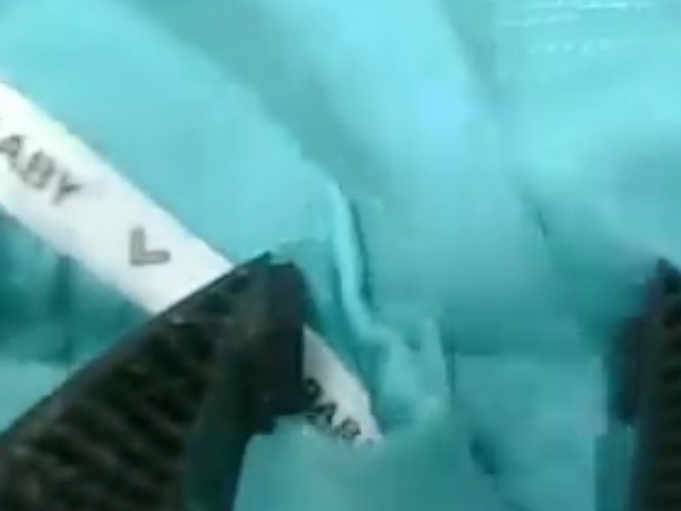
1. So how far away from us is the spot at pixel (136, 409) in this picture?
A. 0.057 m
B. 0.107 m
B.
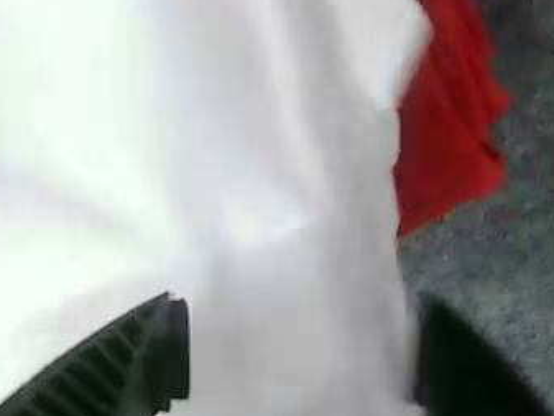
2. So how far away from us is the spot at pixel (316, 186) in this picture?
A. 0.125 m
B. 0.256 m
A.
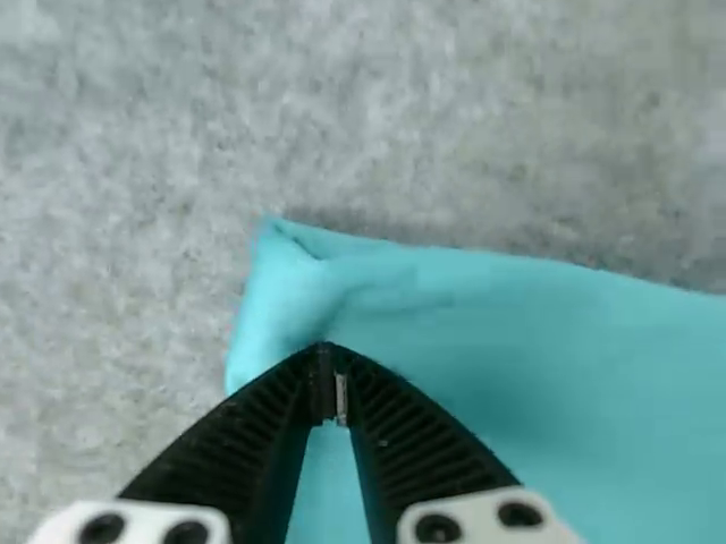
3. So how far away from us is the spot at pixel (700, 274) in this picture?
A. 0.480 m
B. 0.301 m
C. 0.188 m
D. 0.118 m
D.
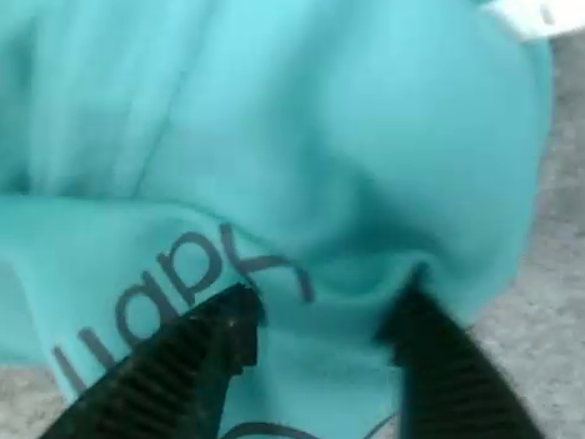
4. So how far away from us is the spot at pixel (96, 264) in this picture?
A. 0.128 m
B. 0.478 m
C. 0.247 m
A.
